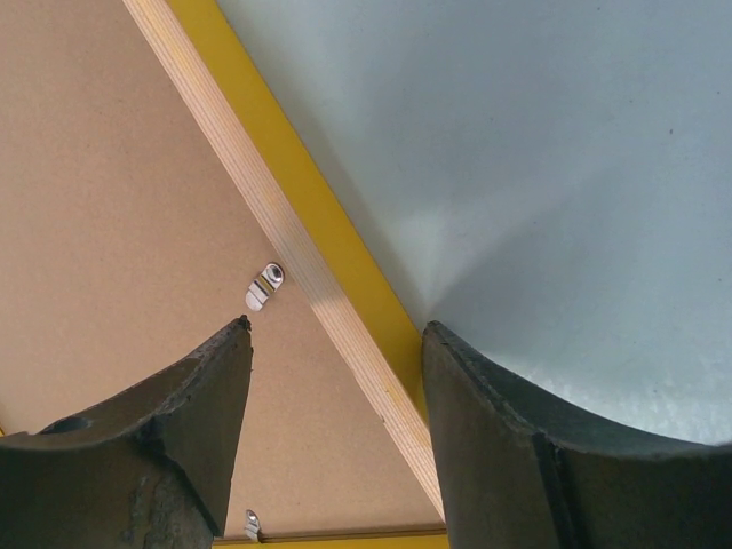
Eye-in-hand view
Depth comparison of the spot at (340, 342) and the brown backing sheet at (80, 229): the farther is the brown backing sheet at (80, 229).
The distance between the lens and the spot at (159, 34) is 14.6 cm.
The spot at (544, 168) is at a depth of 11.6 cm.
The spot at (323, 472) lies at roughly 19.9 cm from the camera.
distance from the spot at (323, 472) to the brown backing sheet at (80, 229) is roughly 16.2 cm
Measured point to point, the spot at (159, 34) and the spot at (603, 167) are 13.0 cm apart.
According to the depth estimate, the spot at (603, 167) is 11.0 cm from the camera.
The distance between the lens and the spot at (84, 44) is 18.0 cm.
